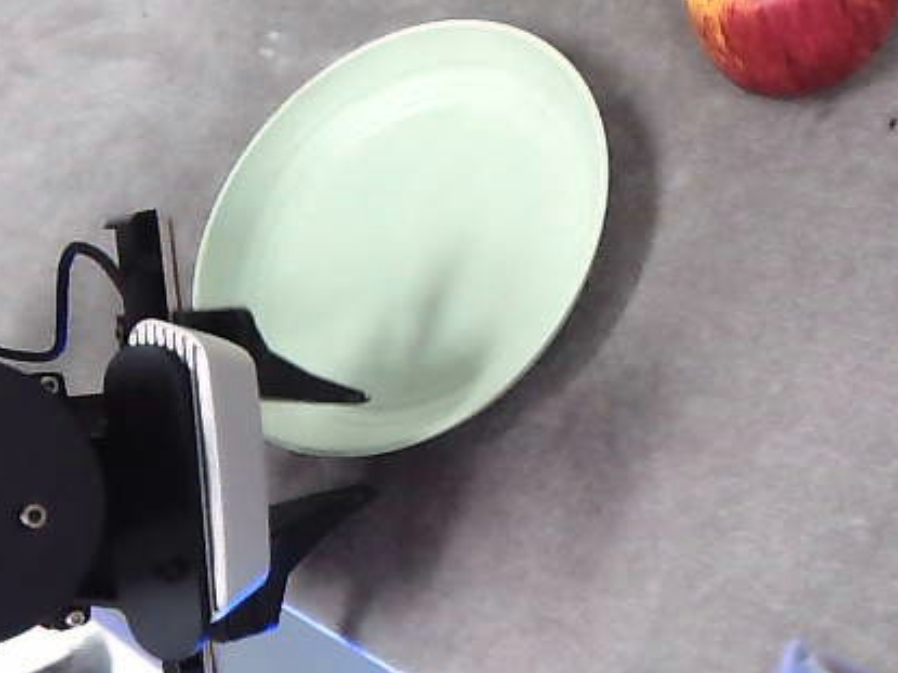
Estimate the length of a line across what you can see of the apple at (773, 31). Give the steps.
True size ≈ 6.4 cm
Endpoints: (695, 31), (890, 31)
Size in the image = 890 − 695 = 195 px
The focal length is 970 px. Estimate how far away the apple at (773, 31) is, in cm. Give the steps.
Depth = focal length × true size / size in the image = 970 × 6.4 / 195 = 31.8 cm
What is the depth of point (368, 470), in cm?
40.8
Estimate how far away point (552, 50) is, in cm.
39.5
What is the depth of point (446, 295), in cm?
41.4
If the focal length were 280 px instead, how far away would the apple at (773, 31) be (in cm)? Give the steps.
Depth = focal length × true size / size in the image = 280 × 6.4 / 195 = 9.2 cm
